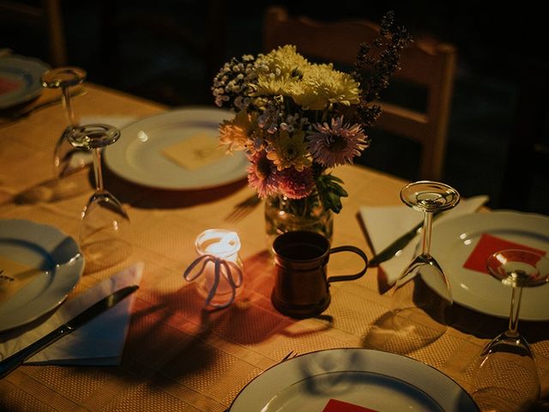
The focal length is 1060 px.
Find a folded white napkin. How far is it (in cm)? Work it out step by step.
Pixel: (402, 223)
Endpoints: (371, 244), (486, 196)
Size in the image = √((486 − 371)² + (244 − 196)²) = 125 px
Physical size ≈ 16.9 cm
Distance from the camera = focal length × physical size / size in the image = 1060 × 16.9 / 125 = 143.3 cm
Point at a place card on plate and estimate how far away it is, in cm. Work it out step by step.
Pixel: (491, 249)
Endpoints: (463, 263), (544, 251)
Size in the image = √((544 − 463)² + (263 − 251)²) = 82 px
Physical size ≈ 10.6 cm
Distance from the camera = focal length × physical size / size in the image = 1060 × 10.6 / 82 = 137.0 cm
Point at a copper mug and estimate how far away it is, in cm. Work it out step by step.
Pixel: (305, 273)
Endpoints: (289, 315), (321, 234)
Size in the image = √((321 − 289)² + (315 − 234)²) = 87 px
Physical size ≈ 10.4 cm
Distance from the camera = focal length × physical size / size in the image = 1060 × 10.4 / 87 = 126.7 cm
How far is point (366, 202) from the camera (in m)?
1.511
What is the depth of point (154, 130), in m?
1.700
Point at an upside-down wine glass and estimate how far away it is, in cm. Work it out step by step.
Pixel: (424, 271)
Endpoints: (417, 347), (431, 182)
Size in the image = √((431 − 417)² + (347 − 182)²) = 166 px
Physical size ≈ 19.6 cm
Distance from the camera = focal length × physical size / size in the image = 1060 × 19.6 / 166 = 125.2 cm
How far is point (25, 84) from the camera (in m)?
1.856
